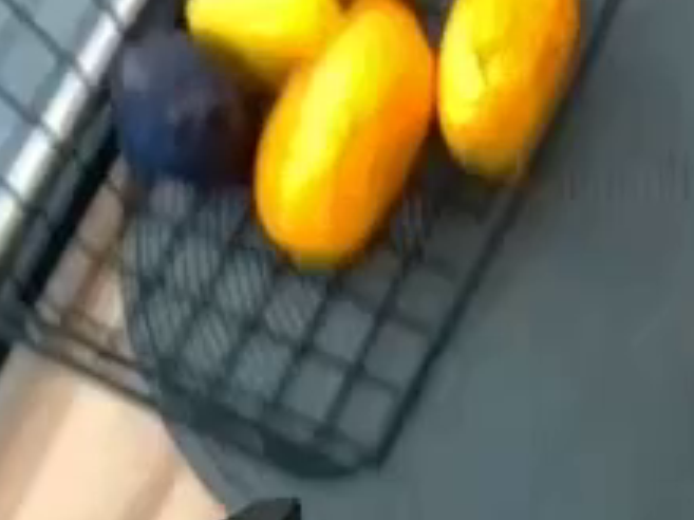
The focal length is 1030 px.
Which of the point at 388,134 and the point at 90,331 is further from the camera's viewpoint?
the point at 90,331

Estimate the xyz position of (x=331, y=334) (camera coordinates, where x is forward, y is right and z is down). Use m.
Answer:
(0.436, -0.005, 0.032)

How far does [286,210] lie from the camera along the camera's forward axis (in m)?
0.415

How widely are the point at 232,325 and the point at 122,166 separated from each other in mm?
98

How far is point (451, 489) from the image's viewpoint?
0.399m

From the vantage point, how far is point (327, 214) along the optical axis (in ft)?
1.352

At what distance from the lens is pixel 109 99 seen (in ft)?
1.613

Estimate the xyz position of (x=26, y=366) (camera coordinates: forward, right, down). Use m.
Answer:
(0.464, -0.137, 0.047)

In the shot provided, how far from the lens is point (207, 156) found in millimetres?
435

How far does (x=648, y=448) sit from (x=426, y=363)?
0.096 meters

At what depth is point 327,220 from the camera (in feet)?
1.354

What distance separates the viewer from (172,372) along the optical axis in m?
0.446

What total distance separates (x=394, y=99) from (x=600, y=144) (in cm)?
9.4

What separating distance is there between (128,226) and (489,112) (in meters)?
0.176

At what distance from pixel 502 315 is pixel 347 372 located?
2.70 inches

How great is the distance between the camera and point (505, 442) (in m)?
0.402

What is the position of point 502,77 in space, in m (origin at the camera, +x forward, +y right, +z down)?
(0.402, 0.061, -0.070)

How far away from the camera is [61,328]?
18.34 inches

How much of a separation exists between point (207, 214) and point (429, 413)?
13.8 cm
